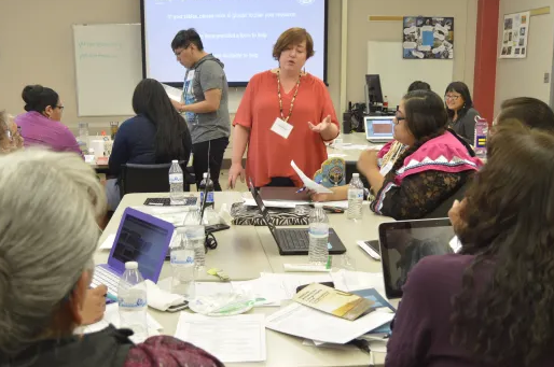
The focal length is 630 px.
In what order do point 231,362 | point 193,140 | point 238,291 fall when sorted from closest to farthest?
point 231,362, point 238,291, point 193,140

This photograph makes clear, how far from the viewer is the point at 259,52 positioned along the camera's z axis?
7678 mm

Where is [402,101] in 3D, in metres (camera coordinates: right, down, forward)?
(0.54, -0.35, 2.74)

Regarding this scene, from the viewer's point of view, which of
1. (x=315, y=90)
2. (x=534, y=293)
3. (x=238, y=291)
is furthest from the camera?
(x=315, y=90)

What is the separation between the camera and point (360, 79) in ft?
26.2

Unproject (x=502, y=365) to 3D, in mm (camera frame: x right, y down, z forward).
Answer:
(393, 318, 1100)

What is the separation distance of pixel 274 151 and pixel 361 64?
4758mm

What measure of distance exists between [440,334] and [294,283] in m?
0.88

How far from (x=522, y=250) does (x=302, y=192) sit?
2.00 metres

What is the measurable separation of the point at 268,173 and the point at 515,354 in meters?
2.50

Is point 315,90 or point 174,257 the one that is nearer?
point 174,257

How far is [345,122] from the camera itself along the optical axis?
21.4 ft

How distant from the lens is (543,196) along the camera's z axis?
116cm

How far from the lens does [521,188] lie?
1.17 meters

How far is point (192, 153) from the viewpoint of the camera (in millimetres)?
4767

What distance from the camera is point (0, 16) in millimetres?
7332

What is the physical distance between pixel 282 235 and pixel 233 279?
0.48 m

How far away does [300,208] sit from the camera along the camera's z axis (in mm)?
2895

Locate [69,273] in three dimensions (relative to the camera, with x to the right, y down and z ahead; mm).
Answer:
(-291, 127, 857)

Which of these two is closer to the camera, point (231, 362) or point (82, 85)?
point (231, 362)

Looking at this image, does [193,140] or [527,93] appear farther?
[527,93]

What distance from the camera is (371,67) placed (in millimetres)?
7914

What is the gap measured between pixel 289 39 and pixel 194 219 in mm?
1219
